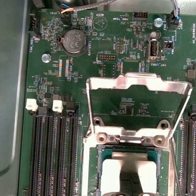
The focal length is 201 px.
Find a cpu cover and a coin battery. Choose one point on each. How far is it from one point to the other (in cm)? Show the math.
Cpu cover: at (138, 81), depth ≈ 11.4 cm
Coin battery: at (76, 42), depth ≈ 16.5 cm
Gap across the image ≈ 5.9 cm
Depth gap = 16.5 − 11.4 = 5.1 cm
Distance = √(gap across the image² + depth gap²) = √(5.9² + 5.1²) = 7.8 cm
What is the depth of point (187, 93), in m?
0.11
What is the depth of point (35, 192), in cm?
16.3
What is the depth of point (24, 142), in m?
0.17
